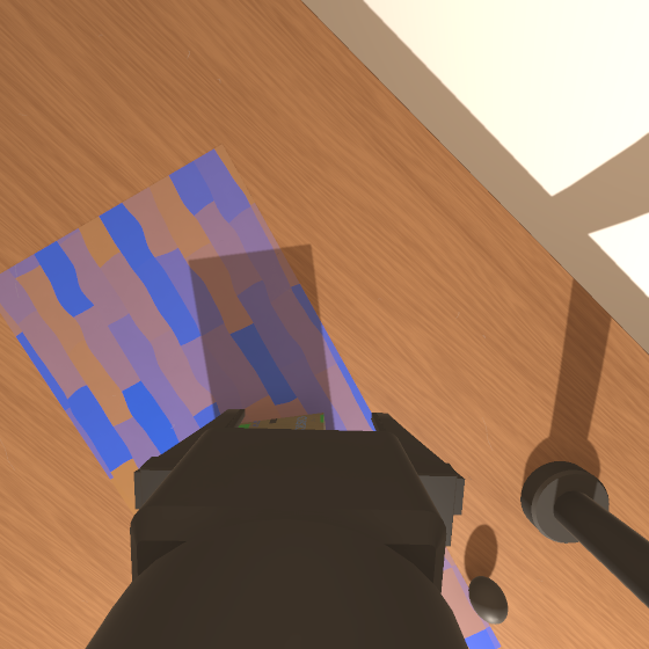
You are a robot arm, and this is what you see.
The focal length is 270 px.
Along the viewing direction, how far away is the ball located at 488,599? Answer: about 31 centimetres
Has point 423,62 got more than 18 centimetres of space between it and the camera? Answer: yes
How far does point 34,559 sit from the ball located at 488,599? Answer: about 54 centimetres
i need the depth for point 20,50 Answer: about 28 centimetres
